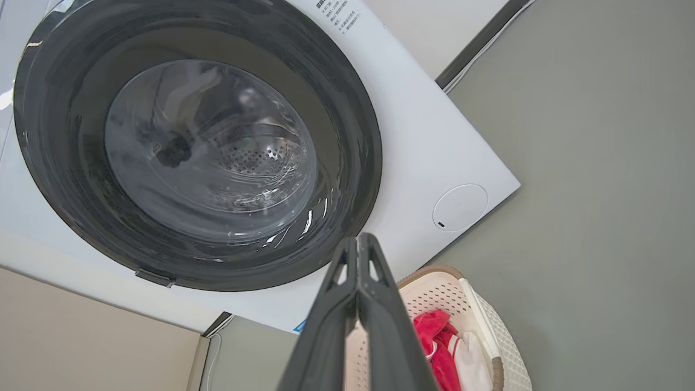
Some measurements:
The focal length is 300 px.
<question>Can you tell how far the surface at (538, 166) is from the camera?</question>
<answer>About 22.1 in.</answer>
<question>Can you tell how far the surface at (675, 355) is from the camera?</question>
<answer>About 12.4 in.</answer>
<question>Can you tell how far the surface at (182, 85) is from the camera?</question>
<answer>About 16.1 in.</answer>
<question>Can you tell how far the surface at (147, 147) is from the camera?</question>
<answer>About 18.1 in.</answer>
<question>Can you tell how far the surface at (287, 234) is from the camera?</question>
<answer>About 21.7 in.</answer>
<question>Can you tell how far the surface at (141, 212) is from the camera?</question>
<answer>About 19.5 in.</answer>
